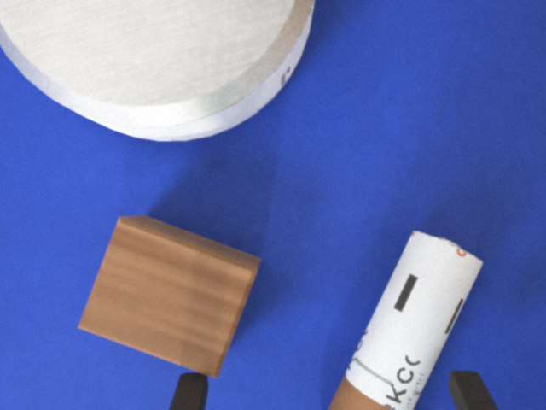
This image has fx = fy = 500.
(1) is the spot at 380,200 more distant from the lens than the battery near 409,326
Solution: Yes.
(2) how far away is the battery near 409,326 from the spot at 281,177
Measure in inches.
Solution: 2.3 inches.
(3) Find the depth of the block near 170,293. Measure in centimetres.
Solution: 12.8 centimetres.
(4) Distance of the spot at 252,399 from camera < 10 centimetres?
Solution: No.
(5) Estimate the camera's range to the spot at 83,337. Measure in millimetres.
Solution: 154 millimetres.
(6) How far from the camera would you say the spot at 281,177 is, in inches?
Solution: 6.0 inches.
